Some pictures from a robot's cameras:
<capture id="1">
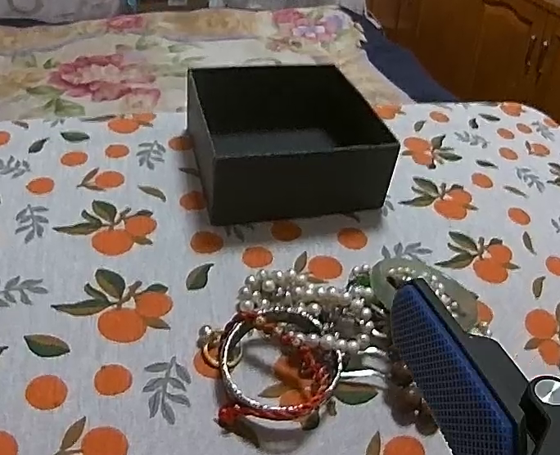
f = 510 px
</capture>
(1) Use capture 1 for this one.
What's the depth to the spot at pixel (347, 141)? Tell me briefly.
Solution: Depth: 403 millimeters.
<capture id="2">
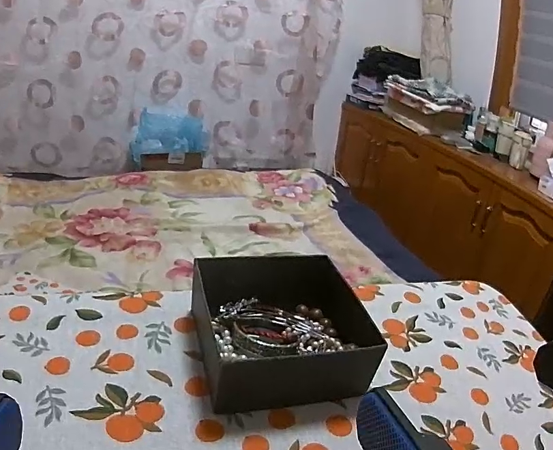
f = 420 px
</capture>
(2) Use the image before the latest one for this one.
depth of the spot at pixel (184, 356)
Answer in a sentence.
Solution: It's about 257 millimeters away.
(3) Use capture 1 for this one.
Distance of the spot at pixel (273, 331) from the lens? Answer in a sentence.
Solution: The spot at pixel (273, 331) sits about 259 millimeters away.
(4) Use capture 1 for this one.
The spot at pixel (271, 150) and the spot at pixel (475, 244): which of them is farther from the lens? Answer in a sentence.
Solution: That's the spot at pixel (271, 150).
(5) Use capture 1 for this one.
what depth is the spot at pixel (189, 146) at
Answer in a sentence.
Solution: It's roughly 402 millimeters from the lens.
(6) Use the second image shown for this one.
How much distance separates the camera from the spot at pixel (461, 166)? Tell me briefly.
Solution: 1594 millimeters, roughly.
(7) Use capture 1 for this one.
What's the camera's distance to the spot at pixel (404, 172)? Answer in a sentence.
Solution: It's 409 millimeters away.
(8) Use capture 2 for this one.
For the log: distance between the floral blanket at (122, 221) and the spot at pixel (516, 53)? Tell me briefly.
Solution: Looks like 1955 millimeters.
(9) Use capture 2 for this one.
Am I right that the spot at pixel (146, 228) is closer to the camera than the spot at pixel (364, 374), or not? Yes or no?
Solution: No.
